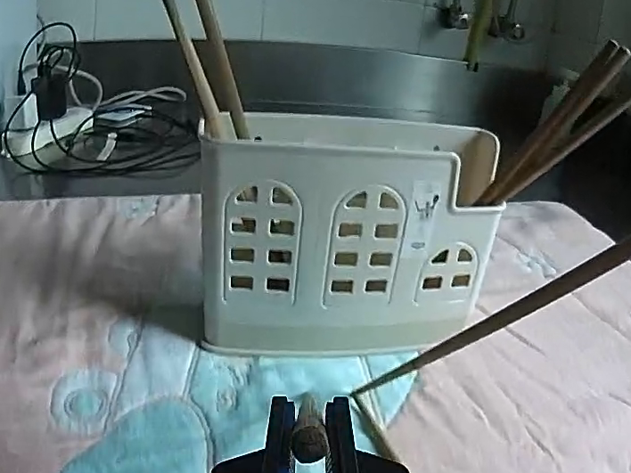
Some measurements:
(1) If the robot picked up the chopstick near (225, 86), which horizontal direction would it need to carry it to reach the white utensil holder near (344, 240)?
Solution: right
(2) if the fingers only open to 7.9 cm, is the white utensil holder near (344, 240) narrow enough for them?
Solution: no
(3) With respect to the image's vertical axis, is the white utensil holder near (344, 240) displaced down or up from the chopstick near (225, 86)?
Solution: down
